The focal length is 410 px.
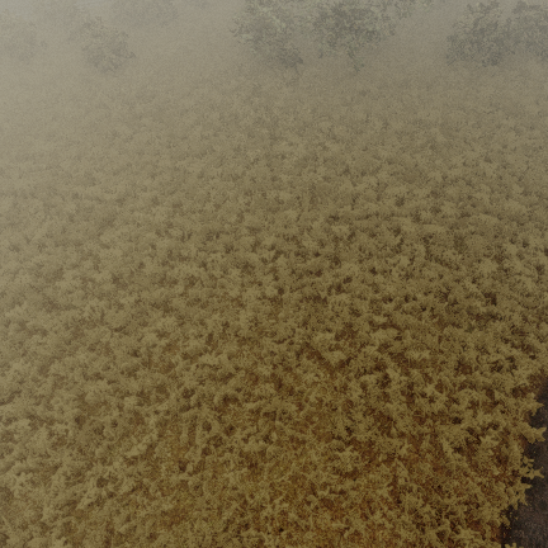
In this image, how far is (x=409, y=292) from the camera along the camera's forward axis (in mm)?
13074

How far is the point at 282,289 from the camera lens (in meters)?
13.7

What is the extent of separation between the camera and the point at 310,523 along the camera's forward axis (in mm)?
9629

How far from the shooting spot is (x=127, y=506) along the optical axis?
33.6ft

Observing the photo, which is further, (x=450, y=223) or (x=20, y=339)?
(x=450, y=223)

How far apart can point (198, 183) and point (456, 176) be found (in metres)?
11.0

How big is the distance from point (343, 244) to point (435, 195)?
16.2 feet

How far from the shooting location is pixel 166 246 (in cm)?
1466

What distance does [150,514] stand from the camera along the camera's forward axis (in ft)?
33.0

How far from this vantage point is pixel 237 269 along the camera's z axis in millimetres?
13891

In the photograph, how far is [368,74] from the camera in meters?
23.2

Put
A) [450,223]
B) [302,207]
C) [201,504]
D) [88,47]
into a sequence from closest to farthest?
[201,504] < [450,223] < [302,207] < [88,47]

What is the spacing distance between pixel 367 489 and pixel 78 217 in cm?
1357

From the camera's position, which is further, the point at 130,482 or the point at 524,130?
the point at 524,130

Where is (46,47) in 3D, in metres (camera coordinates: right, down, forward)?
(-15.19, -15.26, 26.67)

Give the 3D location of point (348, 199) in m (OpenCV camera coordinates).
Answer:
(2.96, -2.99, 15.66)

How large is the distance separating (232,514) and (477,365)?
24.2 feet

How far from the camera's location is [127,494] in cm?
1042

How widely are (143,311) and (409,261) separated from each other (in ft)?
28.8

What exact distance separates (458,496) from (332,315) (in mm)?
5420

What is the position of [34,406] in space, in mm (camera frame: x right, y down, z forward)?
(-6211, 3360, 11702)

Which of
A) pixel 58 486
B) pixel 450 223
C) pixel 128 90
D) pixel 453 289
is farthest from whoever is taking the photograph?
pixel 128 90

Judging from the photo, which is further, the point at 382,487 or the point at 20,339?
the point at 20,339
